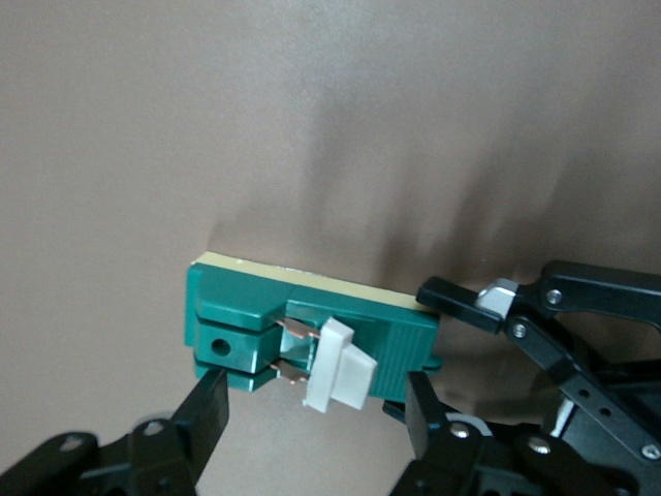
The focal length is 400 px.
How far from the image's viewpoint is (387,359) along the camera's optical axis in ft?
0.575

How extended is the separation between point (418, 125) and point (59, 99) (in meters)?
0.171

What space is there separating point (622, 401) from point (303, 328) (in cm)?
11.8

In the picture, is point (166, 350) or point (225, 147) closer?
point (225, 147)

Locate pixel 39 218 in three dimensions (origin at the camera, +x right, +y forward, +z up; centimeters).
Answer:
(-15.7, 21.2, 1.7)

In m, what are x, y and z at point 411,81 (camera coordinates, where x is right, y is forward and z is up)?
(0.033, 0.166, 0.070)

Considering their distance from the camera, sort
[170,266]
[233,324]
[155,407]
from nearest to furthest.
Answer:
[233,324] → [170,266] → [155,407]

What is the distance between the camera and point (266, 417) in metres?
0.231

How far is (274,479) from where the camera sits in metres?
0.245

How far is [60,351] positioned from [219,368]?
13.4 cm

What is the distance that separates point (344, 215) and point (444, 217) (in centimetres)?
4.6

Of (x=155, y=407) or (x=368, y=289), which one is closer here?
(x=368, y=289)

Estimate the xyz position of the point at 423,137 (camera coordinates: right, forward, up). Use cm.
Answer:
(3.9, 17.2, 4.8)

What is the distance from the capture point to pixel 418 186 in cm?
17.9

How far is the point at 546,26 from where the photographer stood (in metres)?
0.153

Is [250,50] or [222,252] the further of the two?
[222,252]

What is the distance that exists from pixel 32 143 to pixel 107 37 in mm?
69

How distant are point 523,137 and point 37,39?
22.3 cm

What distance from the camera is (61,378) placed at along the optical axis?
0.243 m

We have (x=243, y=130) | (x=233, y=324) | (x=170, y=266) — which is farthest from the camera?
(x=170, y=266)

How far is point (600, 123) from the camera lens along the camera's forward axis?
160 mm

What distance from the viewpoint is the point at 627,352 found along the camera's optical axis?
187 mm

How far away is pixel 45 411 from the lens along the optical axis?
0.253 meters
